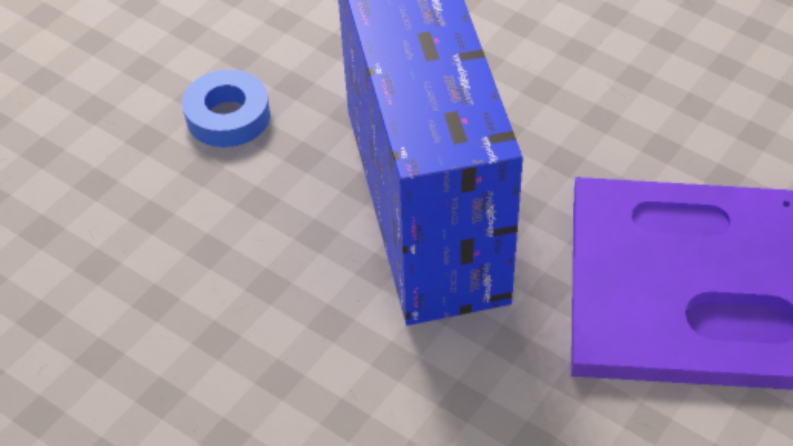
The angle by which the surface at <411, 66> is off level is 0°.
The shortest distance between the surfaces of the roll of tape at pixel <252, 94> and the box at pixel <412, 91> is 61 millimeters.
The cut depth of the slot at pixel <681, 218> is 5 millimeters.
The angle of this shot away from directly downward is 39°.
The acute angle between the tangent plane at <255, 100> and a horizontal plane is 0°.
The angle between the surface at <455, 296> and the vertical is 0°.
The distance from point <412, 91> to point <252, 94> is 231 millimeters.
